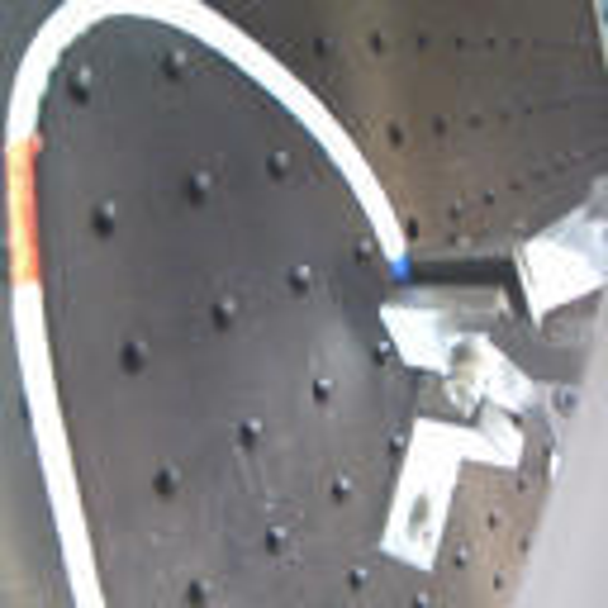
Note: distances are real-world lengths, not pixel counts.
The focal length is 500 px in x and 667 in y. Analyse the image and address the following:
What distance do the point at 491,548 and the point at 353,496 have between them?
0.087 metres

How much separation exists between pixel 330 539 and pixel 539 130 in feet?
0.594

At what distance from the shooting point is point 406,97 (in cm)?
16.8

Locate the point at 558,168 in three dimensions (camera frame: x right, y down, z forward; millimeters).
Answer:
(140, -55, 243)

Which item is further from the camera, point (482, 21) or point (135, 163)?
point (482, 21)

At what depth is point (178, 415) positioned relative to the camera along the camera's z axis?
0.119m

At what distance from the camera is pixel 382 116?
16.1cm

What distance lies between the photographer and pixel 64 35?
0.099 metres

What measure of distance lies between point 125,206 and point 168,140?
1.7cm

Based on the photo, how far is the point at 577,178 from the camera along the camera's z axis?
252mm

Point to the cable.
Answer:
(282, 83)

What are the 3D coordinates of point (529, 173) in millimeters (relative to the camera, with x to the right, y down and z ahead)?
(109, -46, 217)

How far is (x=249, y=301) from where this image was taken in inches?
5.15

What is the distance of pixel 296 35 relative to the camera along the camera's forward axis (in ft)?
0.463

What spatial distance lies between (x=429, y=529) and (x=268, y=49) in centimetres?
12.6

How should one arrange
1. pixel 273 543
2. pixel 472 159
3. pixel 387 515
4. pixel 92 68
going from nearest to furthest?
1. pixel 92 68
2. pixel 273 543
3. pixel 387 515
4. pixel 472 159

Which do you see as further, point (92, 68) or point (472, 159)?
point (472, 159)

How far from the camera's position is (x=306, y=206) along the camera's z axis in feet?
0.466
